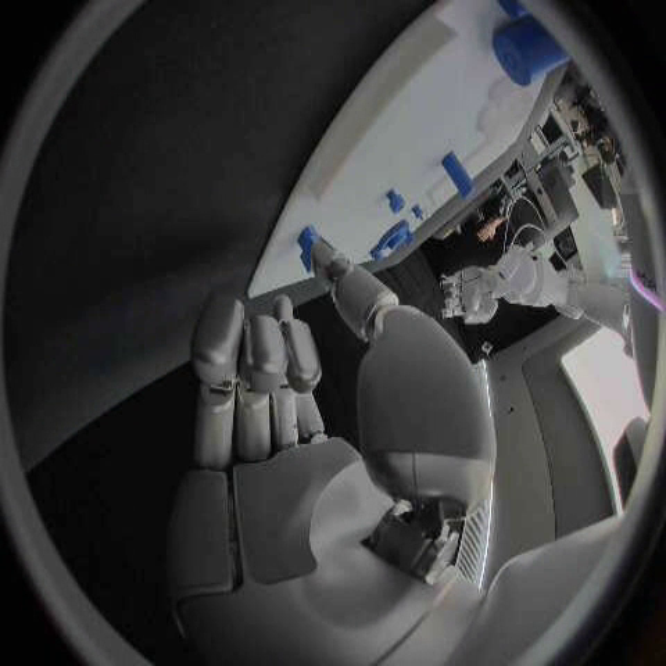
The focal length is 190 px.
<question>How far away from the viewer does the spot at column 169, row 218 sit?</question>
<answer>7 centimetres</answer>
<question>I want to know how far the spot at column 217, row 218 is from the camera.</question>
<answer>9 centimetres</answer>
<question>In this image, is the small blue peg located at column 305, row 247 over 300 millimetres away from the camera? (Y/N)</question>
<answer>N</answer>
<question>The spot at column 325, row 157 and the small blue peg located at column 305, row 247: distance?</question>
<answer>6 centimetres</answer>
